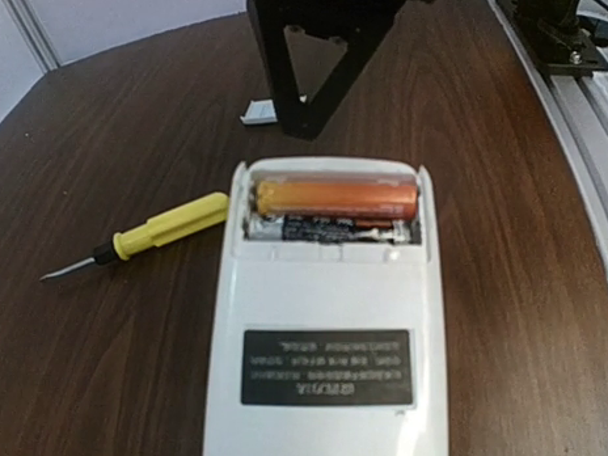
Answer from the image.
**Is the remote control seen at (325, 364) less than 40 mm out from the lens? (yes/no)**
no

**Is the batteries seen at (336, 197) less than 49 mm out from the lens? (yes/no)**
no

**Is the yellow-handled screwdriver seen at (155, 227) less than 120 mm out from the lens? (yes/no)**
no

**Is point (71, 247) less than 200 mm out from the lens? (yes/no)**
no

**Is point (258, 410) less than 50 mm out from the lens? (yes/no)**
no

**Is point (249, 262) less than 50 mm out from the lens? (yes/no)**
no

